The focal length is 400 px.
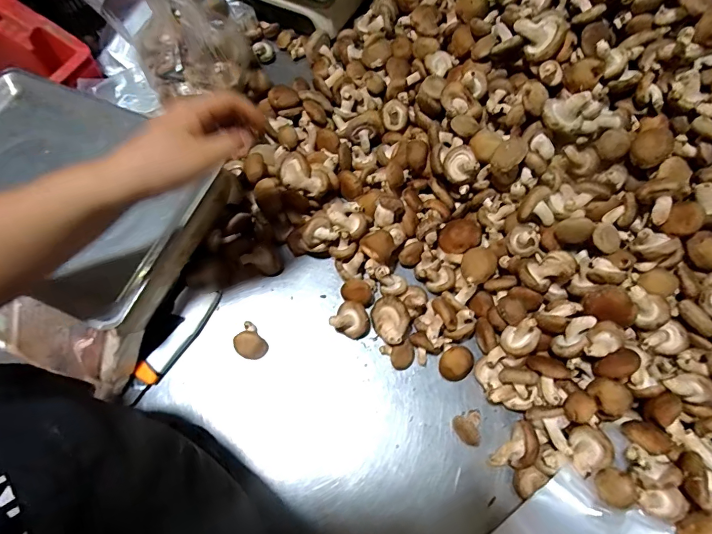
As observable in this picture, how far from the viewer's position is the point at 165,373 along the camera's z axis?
1.583 ft

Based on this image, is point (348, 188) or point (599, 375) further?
point (348, 188)

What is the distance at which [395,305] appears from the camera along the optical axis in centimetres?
48.8

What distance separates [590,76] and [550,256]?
22.2 centimetres

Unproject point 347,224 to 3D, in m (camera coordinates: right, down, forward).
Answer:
(-0.011, -0.054, 0.504)

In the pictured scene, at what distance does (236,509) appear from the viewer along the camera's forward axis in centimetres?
34.0

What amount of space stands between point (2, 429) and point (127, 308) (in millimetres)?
220

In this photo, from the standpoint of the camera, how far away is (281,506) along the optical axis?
0.427 meters

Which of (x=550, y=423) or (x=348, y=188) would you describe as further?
(x=348, y=188)

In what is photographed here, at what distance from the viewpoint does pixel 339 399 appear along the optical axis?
1.608 feet

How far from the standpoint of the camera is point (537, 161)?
483 millimetres

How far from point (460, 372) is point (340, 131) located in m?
0.391

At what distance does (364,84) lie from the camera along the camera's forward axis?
63.5 centimetres

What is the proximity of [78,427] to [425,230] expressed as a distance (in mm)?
411

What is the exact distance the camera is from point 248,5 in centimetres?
67.7

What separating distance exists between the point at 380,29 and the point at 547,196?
0.413 meters

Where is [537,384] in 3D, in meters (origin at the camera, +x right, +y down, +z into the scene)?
(0.209, 0.136, 0.457)

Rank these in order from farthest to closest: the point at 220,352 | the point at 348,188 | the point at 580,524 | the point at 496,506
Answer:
the point at 348,188 → the point at 220,352 → the point at 496,506 → the point at 580,524

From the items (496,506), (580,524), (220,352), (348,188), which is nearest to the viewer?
(580,524)

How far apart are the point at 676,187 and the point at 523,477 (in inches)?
13.98

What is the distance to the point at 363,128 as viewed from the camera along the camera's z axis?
58.7 cm

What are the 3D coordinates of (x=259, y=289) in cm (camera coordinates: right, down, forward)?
(-13.0, 3.0, 53.4)

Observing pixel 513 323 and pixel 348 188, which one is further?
pixel 348 188
